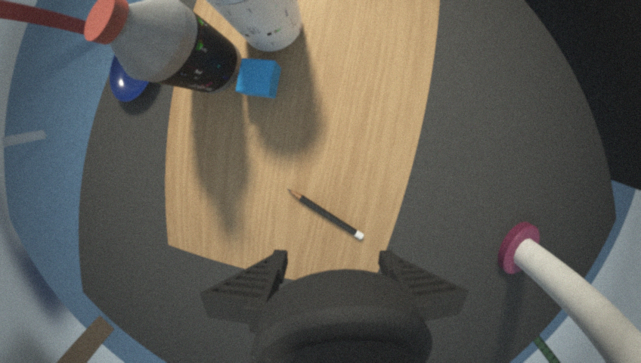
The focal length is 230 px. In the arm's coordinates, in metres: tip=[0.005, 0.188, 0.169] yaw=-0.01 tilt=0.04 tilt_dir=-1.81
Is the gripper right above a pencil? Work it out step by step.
Pencil: at (327, 215)
Going straight down, the gripper lands at: (330, 208)
Gap right in the image: about -0.003 m
Gap up in the image: about -0.005 m
Image right, in the arm's axes = (cos(yaw), sin(yaw)) = (cos(-0.01), sin(-0.01)) = (1.000, -0.010)
Image up, in the arm's axes = (-sin(yaw), cos(yaw)) = (0.010, 1.000)
Move = gap right * image right + gap up * image up = -0.003 * (1.000, -0.010) + (-0.005) * (0.010, 1.000) = (-0.003, -0.005) m
Goal = tip + move = (0.005, 0.188) + (-0.003, -0.005) = (0.002, 0.183) m
Length of the move = sqrt((-0.003)^2 + (-0.005)^2) = 0.006 m
Lined up (within 0.02 m)? 0.006 < 0.02, so yes
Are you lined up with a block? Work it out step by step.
Block: at (258, 78)
Going straight down, the gripper lands at: (330, 208)
Gap right in the image: about -0.072 m
Gap up in the image: about 0.140 m
Image right, in the arm's axes = (cos(yaw), sin(yaw)) = (cos(-0.01), sin(-0.01)) = (1.000, -0.010)
Image up, in the arm's axes = (-sin(yaw), cos(yaw)) = (0.010, 1.000)
Move = gap right * image right + gap up * image up = -0.072 * (1.000, -0.010) + 0.140 * (0.010, 1.000) = (-0.071, 0.141) m
Goal = tip + move = (0.005, 0.188) + (-0.071, 0.141) = (-0.066, 0.329) m
Length of the move = sqrt((-0.071)^2 + 0.141^2) = 0.158 m
Lined up (within 0.02 m)? 0.158 >= 0.02, so no
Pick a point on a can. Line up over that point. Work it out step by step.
Can: at (262, 21)
Going straight down, the gripper lands at: (330, 208)
Gap right in the image: about -0.058 m
Gap up in the image: about 0.178 m
Image right, in the arm's axes = (cos(yaw), sin(yaw)) = (cos(-0.01), sin(-0.01)) = (1.000, -0.010)
Image up, in the arm's axes = (-sin(yaw), cos(yaw)) = (0.010, 1.000)
Move = gap right * image right + gap up * image up = -0.058 * (1.000, -0.010) + 0.178 * (0.010, 1.000) = (-0.056, 0.179) m
Goal = tip + move = (0.005, 0.188) + (-0.056, 0.179) = (-0.051, 0.367) m
Length of the move = sqrt((-0.056)^2 + 0.179^2) = 0.188 m
Lined up before the move (within 0.02 m)? 0.188 >= 0.02, so no
